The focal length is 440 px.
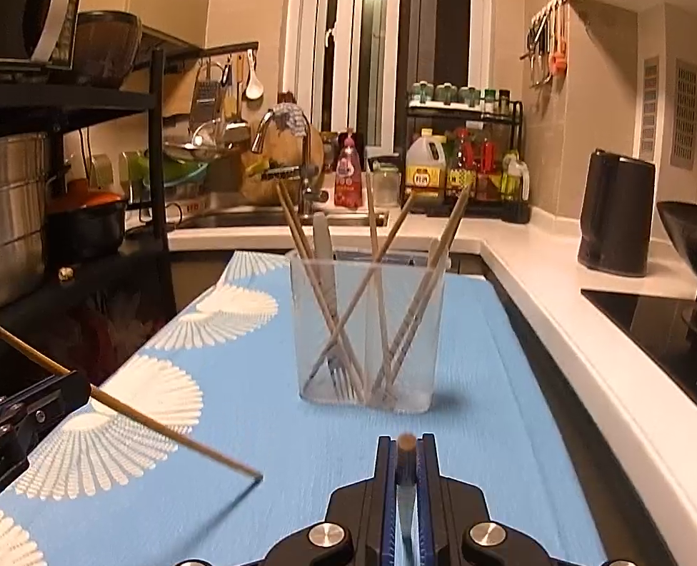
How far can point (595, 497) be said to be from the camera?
0.973 ft

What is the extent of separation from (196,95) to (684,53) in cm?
161.0

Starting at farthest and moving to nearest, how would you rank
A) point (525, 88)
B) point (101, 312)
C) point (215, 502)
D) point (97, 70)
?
point (525, 88) → point (101, 312) → point (97, 70) → point (215, 502)

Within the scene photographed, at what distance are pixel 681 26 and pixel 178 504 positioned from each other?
1.371 metres

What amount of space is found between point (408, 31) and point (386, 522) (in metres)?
1.754

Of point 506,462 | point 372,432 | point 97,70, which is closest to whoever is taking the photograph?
point 506,462

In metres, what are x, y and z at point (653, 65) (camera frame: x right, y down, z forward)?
(0.761, -0.616, 0.846)

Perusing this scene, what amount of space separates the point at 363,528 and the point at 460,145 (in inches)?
56.33

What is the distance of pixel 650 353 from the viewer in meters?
0.417

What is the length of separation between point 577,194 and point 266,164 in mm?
937

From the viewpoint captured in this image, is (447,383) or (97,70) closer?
(447,383)

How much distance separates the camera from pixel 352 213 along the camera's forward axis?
4.865ft

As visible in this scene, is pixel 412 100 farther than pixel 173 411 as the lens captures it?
Yes

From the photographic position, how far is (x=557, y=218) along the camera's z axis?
42.64 inches

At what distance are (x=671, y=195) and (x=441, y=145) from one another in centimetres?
73.6

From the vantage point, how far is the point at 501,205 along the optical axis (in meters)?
1.371

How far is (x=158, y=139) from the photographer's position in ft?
3.252

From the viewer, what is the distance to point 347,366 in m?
0.432

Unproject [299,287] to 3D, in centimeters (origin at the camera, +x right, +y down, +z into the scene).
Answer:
(-4.7, 0.4, 41.7)

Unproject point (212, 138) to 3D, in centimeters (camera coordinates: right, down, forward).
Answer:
(-50.5, -53.9, 150.2)

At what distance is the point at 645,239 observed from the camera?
738 mm

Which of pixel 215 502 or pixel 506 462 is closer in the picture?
pixel 215 502

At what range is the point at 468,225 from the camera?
3.927ft
